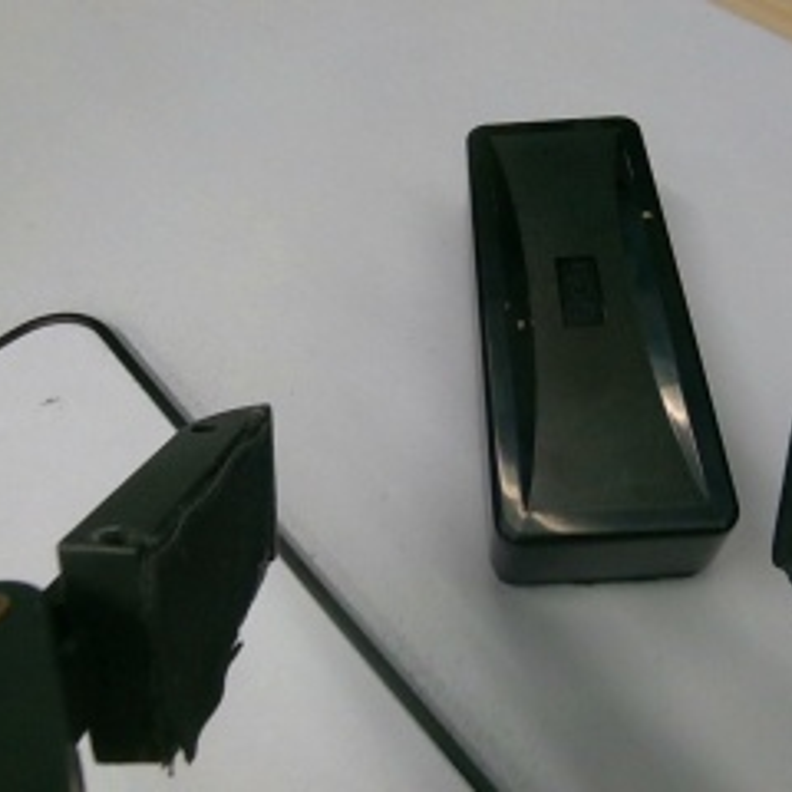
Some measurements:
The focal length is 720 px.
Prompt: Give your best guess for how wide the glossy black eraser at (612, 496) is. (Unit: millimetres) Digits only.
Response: 47

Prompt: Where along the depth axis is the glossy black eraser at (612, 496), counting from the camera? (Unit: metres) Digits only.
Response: 0.144

